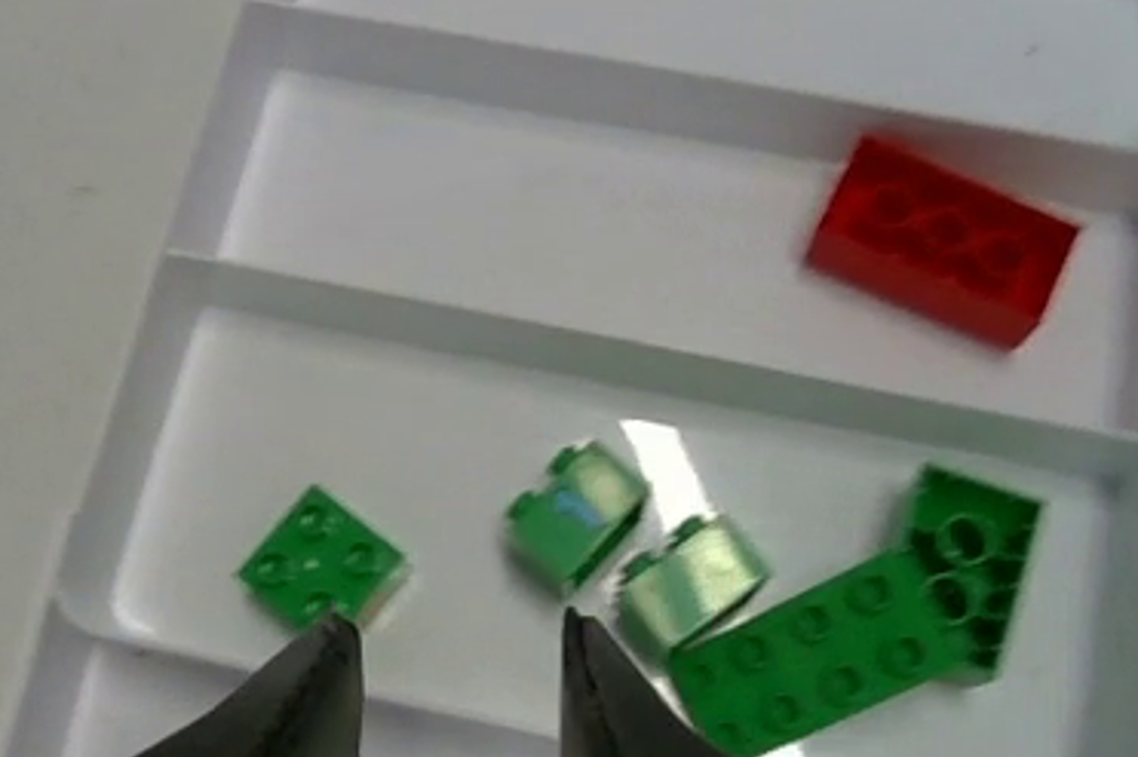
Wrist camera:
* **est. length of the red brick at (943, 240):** 64 millimetres
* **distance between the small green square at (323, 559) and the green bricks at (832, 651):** 128 millimetres
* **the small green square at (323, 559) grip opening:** 34 millimetres
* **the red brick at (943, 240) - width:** 39 millimetres
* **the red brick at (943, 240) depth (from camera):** 325 millimetres
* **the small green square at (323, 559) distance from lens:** 307 millimetres
